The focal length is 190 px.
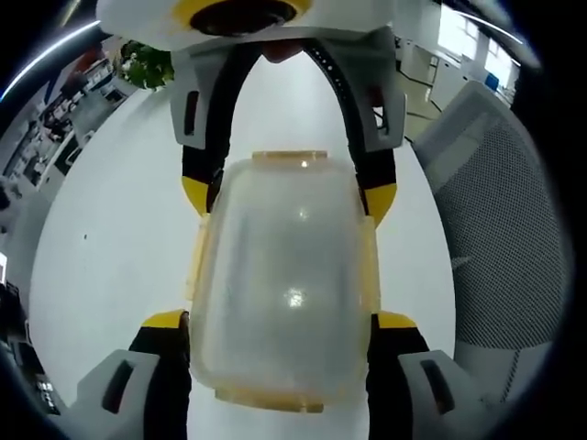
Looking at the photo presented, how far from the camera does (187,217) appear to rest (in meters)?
0.22

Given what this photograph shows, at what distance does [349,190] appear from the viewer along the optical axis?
178mm

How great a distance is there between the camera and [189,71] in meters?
0.07

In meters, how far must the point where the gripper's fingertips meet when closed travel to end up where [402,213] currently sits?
0.17

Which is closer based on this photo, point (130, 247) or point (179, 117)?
point (179, 117)

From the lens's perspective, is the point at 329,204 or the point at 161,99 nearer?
the point at 329,204

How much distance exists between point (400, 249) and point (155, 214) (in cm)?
31.5

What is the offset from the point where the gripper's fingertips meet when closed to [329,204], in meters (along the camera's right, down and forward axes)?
(0.041, -0.066, 0.051)

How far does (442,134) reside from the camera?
0.20 meters

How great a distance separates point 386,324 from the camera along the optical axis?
0.08 meters

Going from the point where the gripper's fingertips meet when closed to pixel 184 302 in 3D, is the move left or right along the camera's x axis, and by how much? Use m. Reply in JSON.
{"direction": "left", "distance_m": 0.107}

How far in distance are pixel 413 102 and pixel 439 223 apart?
8.726ft

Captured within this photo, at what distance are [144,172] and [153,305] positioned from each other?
245mm

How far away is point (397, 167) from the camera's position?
0.764ft

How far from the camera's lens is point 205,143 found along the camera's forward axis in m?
0.10

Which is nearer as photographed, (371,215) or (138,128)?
(371,215)

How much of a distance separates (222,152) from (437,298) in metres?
0.24

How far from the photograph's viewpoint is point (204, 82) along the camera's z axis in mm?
74

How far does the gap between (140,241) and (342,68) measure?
0.29m

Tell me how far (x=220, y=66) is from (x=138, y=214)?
267mm

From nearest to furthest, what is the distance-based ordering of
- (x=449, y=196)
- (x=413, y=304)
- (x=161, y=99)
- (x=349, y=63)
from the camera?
1. (x=349, y=63)
2. (x=413, y=304)
3. (x=449, y=196)
4. (x=161, y=99)

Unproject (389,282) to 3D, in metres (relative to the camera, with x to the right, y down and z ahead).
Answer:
(0.100, 0.060, 0.166)

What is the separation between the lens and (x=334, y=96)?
33.3 centimetres

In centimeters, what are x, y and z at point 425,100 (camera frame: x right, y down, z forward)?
(196.3, -172.8, 183.5)

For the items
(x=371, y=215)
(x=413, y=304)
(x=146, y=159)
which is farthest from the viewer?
(x=146, y=159)

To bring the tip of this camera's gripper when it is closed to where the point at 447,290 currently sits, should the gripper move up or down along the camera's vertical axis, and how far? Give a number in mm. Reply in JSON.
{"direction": "down", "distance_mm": 25}

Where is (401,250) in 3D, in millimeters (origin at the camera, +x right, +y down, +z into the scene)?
(121, 31, 180)
